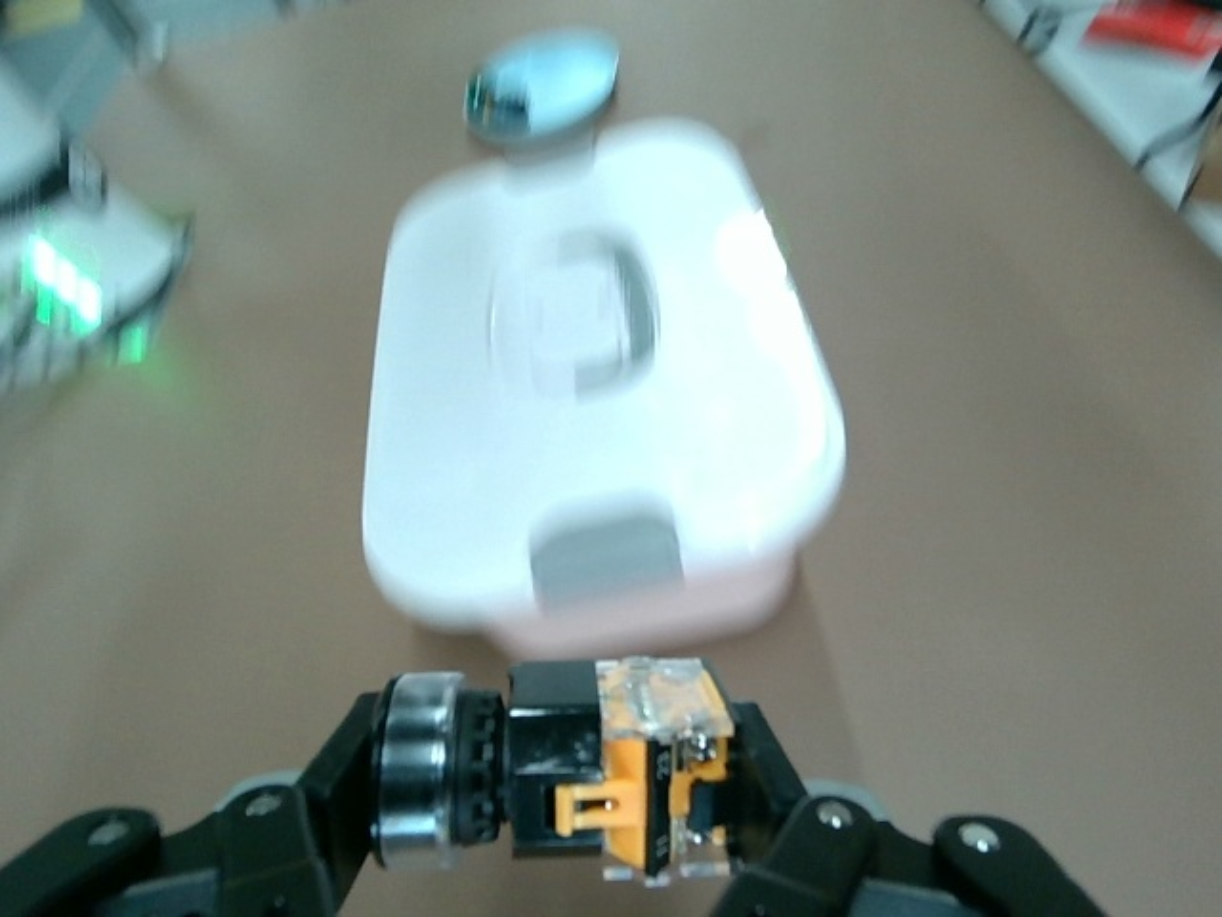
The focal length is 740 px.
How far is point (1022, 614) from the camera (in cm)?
42.8
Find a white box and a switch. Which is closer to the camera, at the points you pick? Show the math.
White box: pixel (590, 419), depth ≈ 37.6 cm
Switch: pixel (623, 765), depth ≈ 13.0 cm
Compare the depths: 13.0 < 37.6
Closer to the camera: switch
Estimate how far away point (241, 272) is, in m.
0.79
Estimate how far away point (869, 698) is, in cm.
41.6
